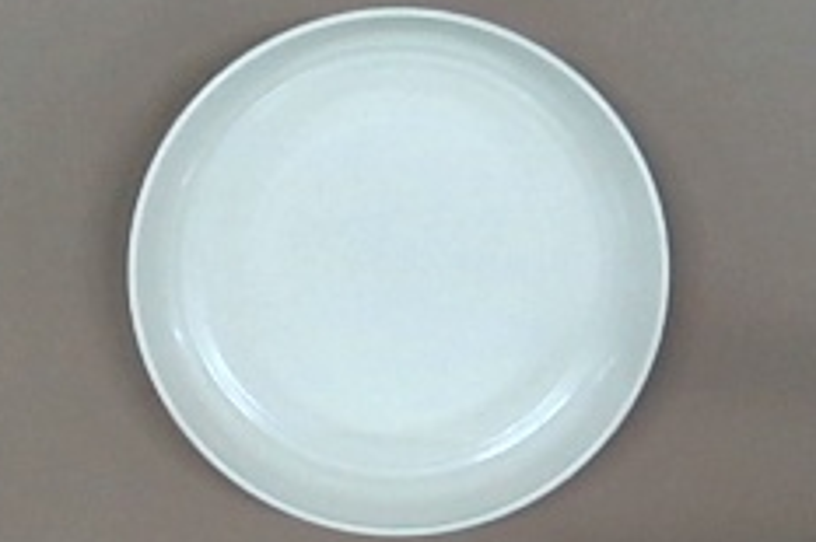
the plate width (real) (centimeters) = 19.8
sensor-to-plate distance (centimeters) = 51.3
